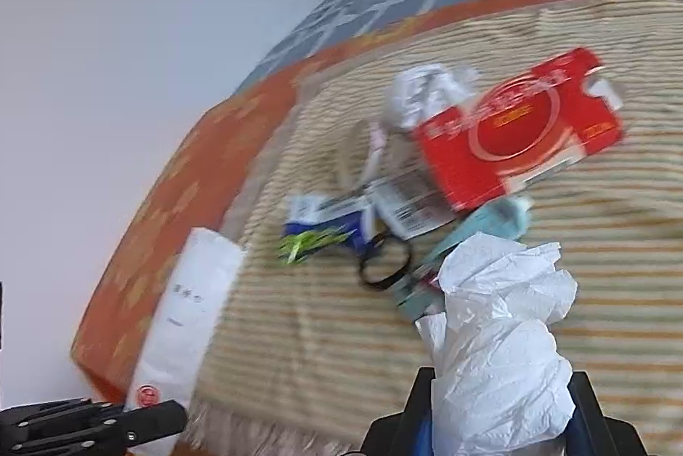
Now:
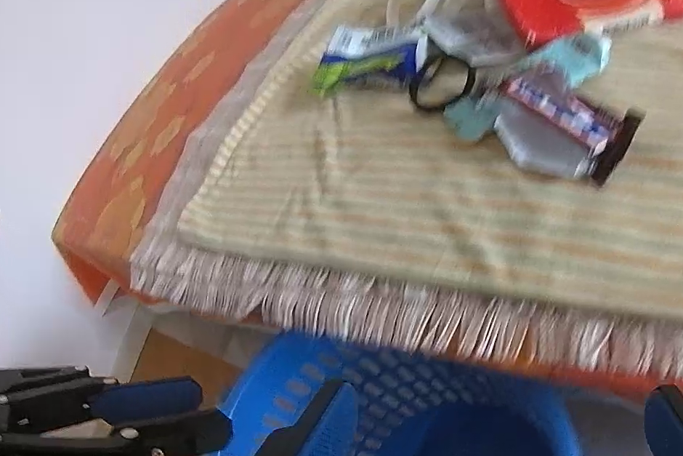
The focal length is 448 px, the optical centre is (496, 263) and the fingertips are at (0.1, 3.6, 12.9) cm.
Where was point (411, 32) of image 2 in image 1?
[358, 200]
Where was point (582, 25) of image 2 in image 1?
[503, 185]
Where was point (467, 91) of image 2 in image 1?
[407, 268]
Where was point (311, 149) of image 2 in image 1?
[288, 318]
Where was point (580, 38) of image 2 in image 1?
[501, 203]
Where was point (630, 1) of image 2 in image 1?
[549, 148]
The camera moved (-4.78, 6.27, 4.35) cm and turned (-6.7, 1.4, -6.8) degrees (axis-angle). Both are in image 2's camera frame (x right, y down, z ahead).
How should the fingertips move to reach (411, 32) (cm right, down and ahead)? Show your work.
In image 1: (358, 200)
Lens distortion: too large to triangulate
Estimated depth ≈ 28.4 cm
Right of the camera ≈ -6.0 cm
Down from the camera ≈ -16.4 cm
Offset = (right, down, depth) - fingertips = (-6.0, -16.4, 28.4) - (0.1, 3.6, 12.9) = (-6.1, -20.0, 15.5) cm
Is that point where the fingertips would close? no
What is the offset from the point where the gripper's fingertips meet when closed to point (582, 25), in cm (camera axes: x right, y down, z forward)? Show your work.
In image 1: (503, 185)
Lens distortion: too large to triangulate
Estimated depth ≈ 25.0 cm
Right of the camera ≈ 5.4 cm
Down from the camera ≈ -15.0 cm
Offset = (right, down, depth) - fingertips = (5.4, -15.0, 25.0) - (0.1, 3.6, 12.9) = (5.3, -18.6, 12.1) cm
Is that point where the fingertips would close? no
